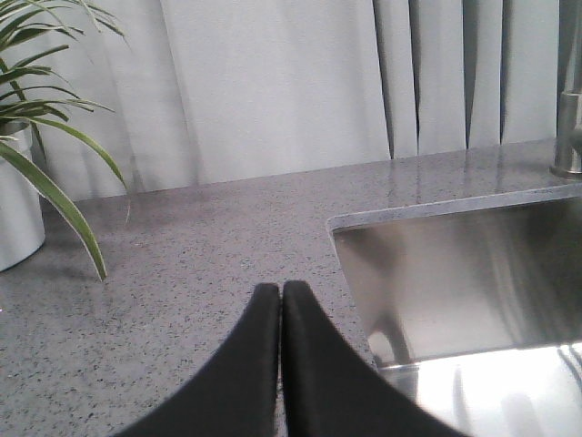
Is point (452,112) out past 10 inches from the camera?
yep
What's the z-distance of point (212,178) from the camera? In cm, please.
Around 75.1 centimetres.
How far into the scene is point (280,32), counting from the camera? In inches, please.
It's 26.6 inches away.
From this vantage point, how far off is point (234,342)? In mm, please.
About 85 millimetres from the camera.
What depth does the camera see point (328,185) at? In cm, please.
I'd estimate 65.4 centimetres.
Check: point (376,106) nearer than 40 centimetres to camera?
nope
